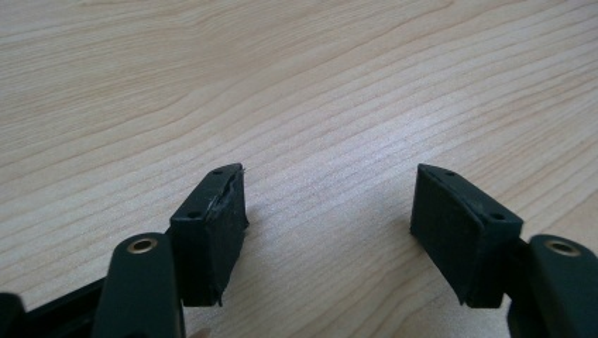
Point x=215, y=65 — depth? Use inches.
around 5.8 inches
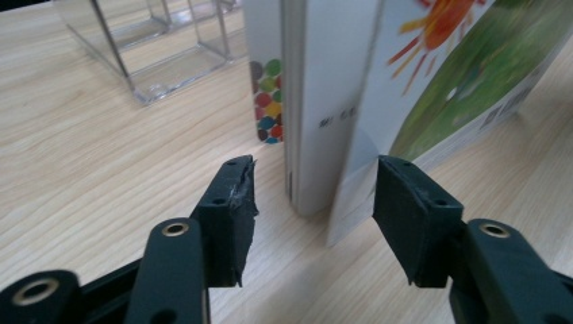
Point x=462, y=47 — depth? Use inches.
around 4.3 inches
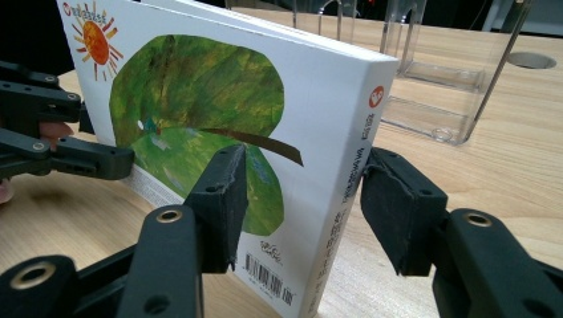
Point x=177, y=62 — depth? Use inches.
around 4.7 inches
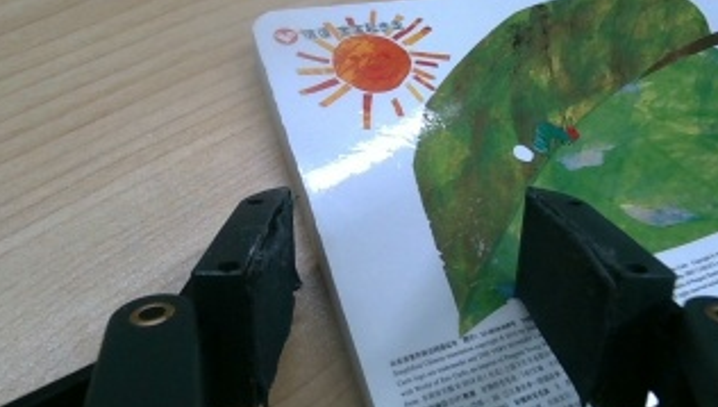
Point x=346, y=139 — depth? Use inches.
around 4.5 inches
